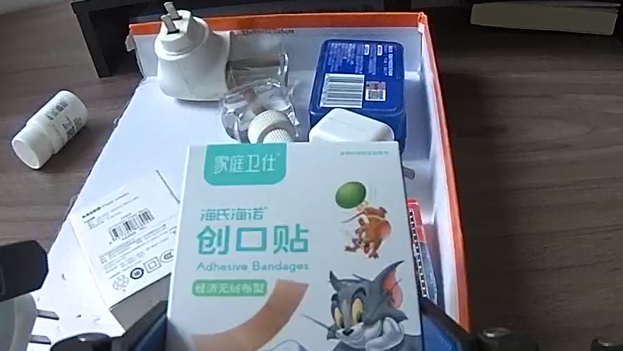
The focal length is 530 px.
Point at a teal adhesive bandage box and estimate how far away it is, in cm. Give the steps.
Pixel: (293, 341)
Edges: (169, 299), (417, 299)
Span in the image = 417 - 169 = 248 px
Physical span ~ 6.1 cm
Depth = focal length * physical span / span in the image = 530 * 6.1 / 248 = 13.0 cm
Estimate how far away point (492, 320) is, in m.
0.233
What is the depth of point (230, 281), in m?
0.128
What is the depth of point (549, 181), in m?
0.292
